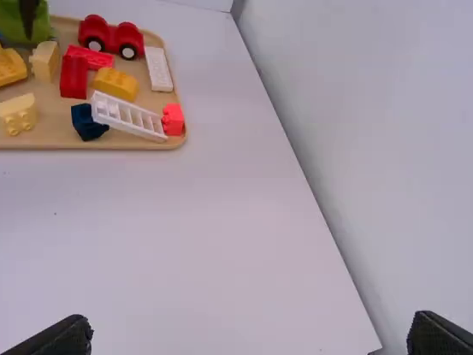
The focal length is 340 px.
Prompt: Panning which way, right or left, would be sensible if you want the dark blue block at (90, 130) centred in the shot?
Response: Left.

Prompt: If a plan requires the dark blue block at (90, 130) to be right of the gripper in the camera view, is that requirement met?
Response: No.

